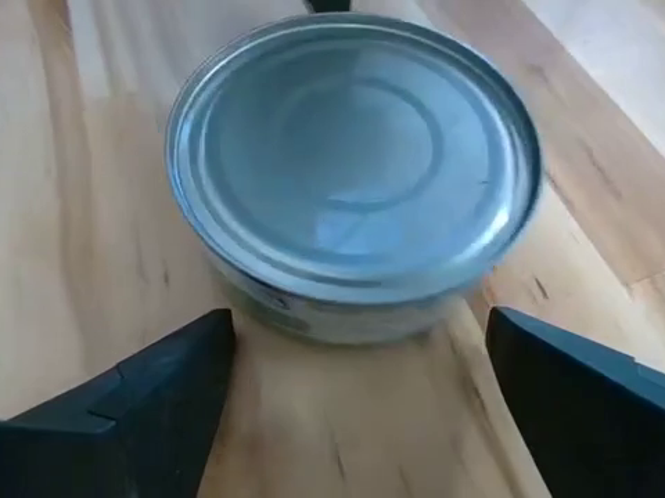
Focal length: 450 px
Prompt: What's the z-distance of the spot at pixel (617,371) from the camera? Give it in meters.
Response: about 0.072m

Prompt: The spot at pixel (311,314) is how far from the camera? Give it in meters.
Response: about 0.091m

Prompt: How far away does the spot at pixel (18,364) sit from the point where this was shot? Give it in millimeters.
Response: about 107mm

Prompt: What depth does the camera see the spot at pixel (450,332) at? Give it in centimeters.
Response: about 11.7cm

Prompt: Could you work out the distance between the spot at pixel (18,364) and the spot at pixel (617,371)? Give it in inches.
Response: about 5.0in

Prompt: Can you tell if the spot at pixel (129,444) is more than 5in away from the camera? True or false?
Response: false

